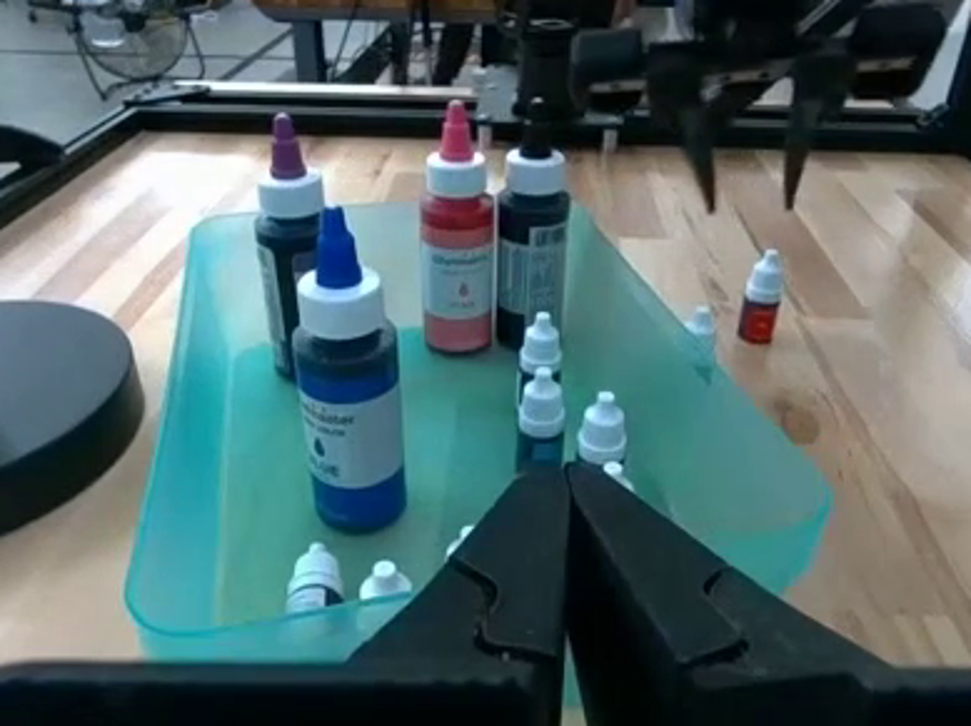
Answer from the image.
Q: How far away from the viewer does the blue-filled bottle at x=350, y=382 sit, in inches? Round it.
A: 10 inches
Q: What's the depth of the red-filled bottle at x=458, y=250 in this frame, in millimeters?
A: 373 millimeters
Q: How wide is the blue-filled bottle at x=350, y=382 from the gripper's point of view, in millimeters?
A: 33 millimeters
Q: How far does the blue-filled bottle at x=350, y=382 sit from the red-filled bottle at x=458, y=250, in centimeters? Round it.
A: 13 centimeters
